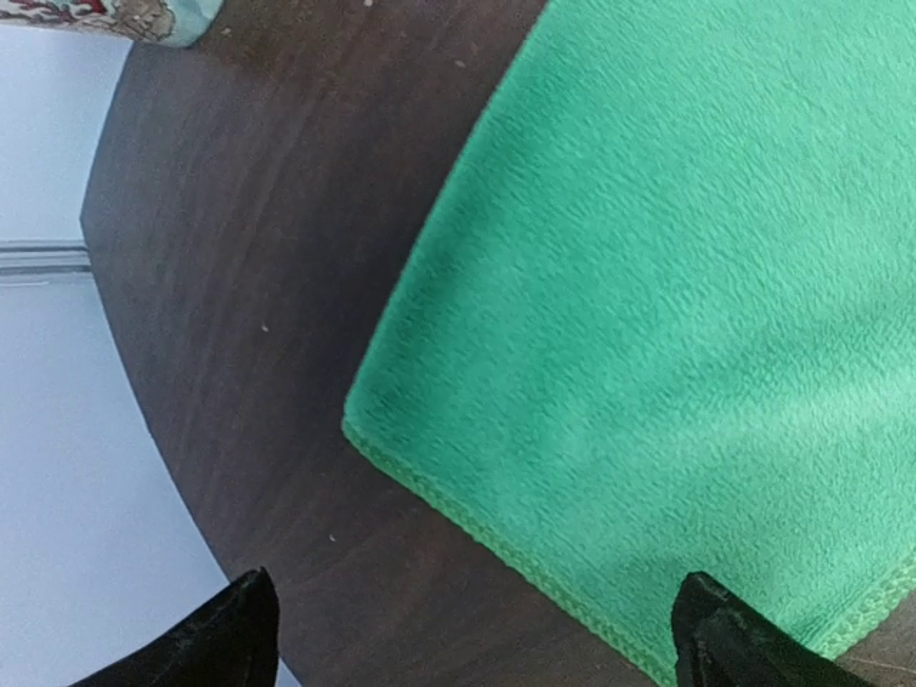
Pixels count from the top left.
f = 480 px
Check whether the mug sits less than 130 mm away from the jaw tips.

no

